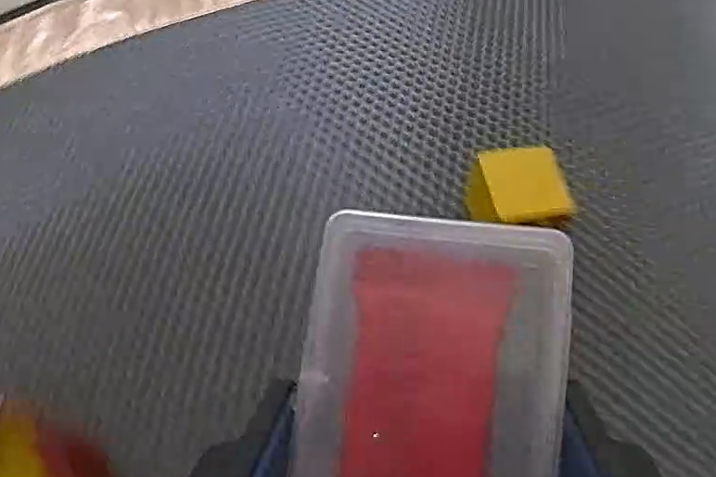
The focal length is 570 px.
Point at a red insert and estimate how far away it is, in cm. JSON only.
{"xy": [430, 316], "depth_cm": 10.8}
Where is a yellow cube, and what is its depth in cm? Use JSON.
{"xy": [517, 182], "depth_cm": 20.6}
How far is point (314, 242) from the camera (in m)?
0.22
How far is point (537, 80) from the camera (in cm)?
27.0
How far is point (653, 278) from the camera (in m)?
0.22
